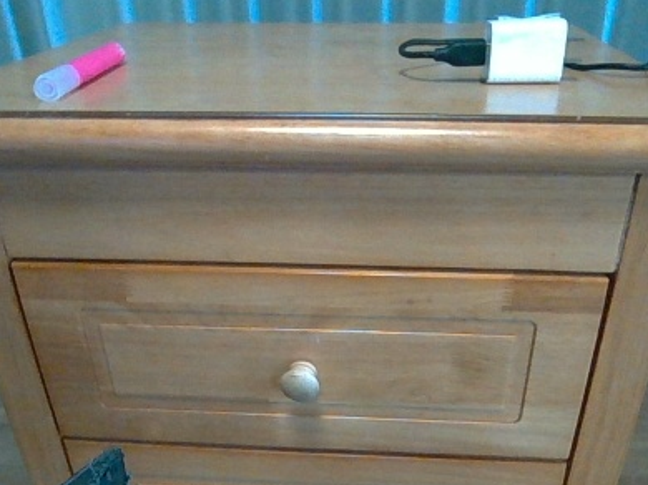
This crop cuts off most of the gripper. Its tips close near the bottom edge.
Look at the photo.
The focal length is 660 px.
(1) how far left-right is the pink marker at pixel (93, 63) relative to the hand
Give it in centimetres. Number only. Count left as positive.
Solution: 16.7
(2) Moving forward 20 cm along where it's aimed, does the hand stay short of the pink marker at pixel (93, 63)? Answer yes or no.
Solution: yes
